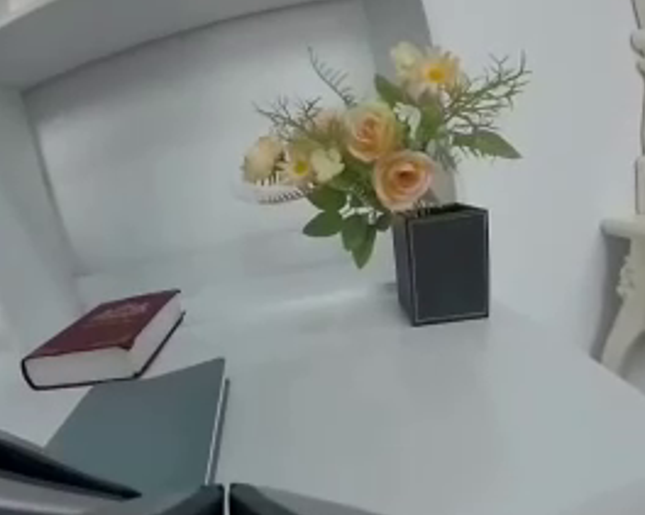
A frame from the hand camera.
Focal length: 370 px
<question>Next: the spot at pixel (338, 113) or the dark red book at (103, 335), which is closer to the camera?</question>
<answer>the spot at pixel (338, 113)</answer>
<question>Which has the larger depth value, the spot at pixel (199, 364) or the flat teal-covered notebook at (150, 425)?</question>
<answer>the spot at pixel (199, 364)</answer>
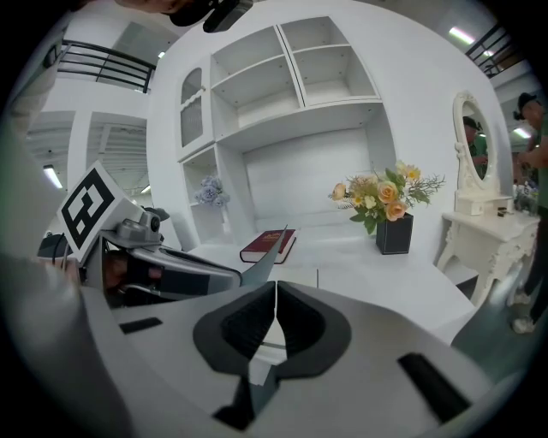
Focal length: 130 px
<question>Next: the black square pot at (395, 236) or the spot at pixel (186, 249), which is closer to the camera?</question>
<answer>the black square pot at (395, 236)</answer>
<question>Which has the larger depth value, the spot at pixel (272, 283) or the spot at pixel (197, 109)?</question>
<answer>the spot at pixel (197, 109)</answer>
